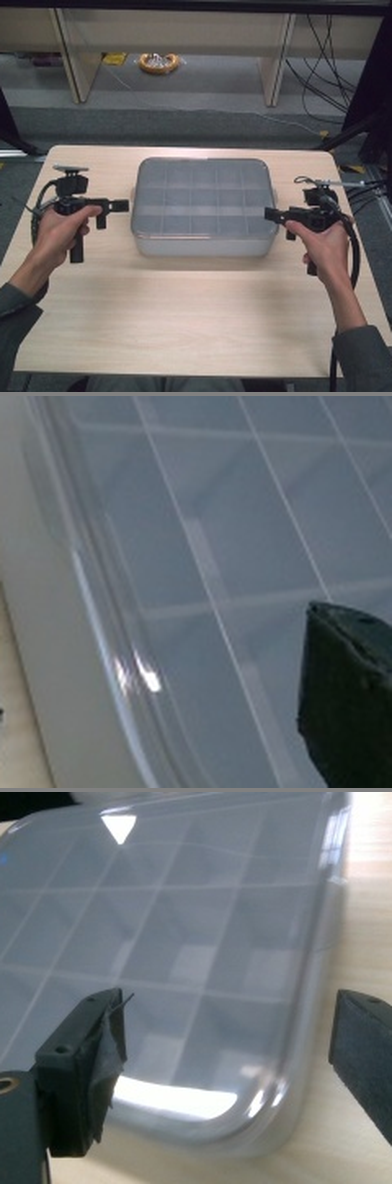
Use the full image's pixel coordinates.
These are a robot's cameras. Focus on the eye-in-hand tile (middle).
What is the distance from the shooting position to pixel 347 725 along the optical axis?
0.292 ft

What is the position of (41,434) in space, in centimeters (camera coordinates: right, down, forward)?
(-5.1, -5.2, 18.7)

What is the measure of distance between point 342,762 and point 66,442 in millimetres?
140

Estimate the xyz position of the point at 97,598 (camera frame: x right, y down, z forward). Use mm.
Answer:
(-30, 2, 172)

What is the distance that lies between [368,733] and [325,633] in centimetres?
1.7

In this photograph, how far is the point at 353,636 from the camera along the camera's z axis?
0.091 metres

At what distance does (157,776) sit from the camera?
0.161 meters

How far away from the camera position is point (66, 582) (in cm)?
19.1

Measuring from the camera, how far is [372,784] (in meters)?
0.083

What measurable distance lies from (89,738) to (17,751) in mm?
43

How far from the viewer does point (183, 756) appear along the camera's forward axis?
165 millimetres

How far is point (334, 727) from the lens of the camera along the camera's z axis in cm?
9.3

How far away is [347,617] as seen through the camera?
3.82 inches

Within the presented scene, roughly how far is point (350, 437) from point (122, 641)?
0.603ft

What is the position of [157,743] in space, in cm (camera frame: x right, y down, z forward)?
(-1.1, 4.3, 16.3)

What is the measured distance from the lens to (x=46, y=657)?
0.665ft

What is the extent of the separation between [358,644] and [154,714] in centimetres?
8.8
